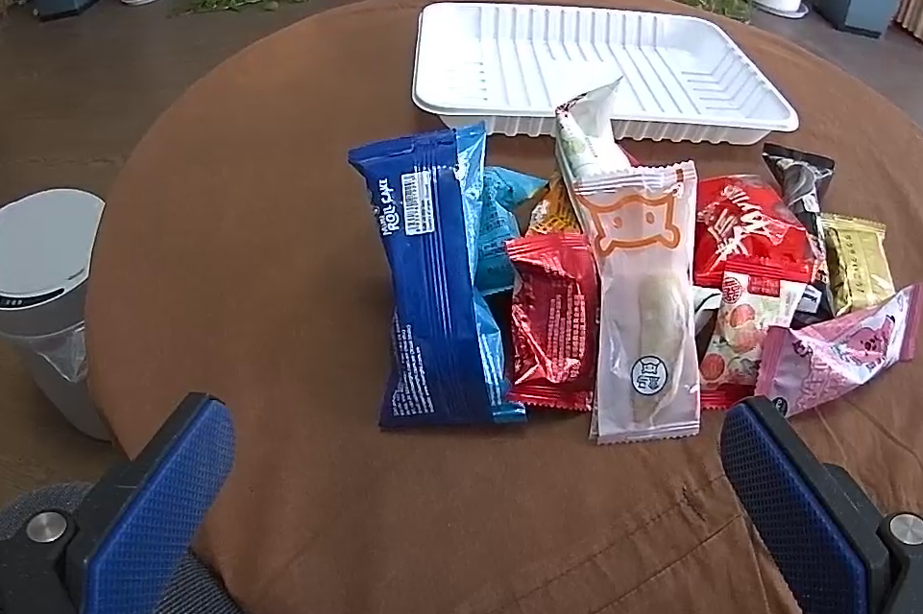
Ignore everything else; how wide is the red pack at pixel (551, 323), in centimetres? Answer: Roughly 3.7 centimetres
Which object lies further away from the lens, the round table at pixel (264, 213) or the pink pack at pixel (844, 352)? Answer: The round table
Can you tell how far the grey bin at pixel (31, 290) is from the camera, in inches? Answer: Roughly 20.3 inches
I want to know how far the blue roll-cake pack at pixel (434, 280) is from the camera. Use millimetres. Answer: Roughly 230 millimetres
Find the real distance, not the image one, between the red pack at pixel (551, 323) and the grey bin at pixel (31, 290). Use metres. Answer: Roughly 0.586 metres
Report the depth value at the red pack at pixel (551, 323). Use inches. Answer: Roughly 9.7 inches
